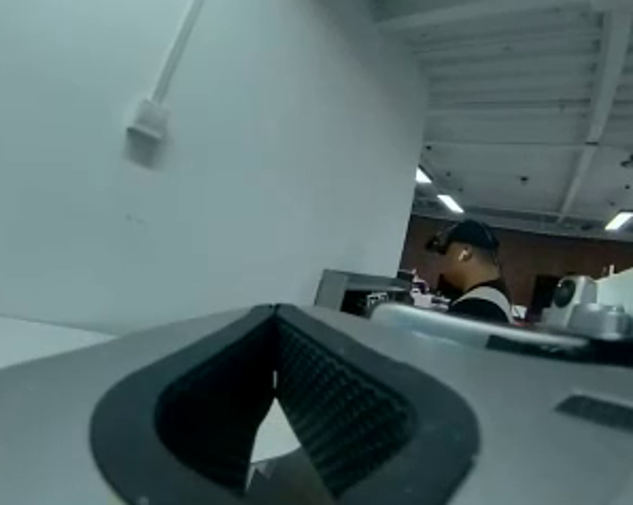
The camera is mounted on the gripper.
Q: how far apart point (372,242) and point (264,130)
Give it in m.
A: ~1.188 m
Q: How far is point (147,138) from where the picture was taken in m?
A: ~0.771 m
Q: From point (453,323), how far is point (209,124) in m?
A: ~0.962 m
